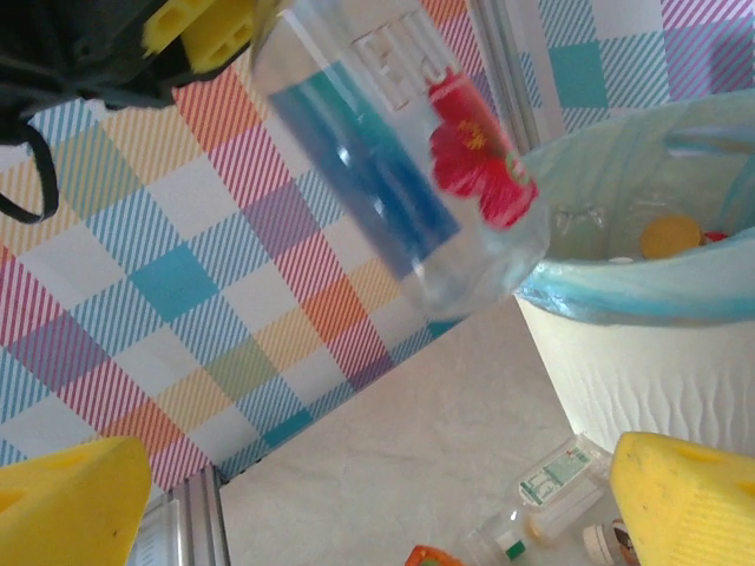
If this photo were printed mirror-reversed across a two-page spread, which page would the bin located at <645, 342> be on, left or right?
(1) right
(2) left
(2) left
If the bin located at <645, 342> were dragged vertically to the bottom of the photo, would the bottom-left quarter contain it?
(1) no
(2) yes
(1) no
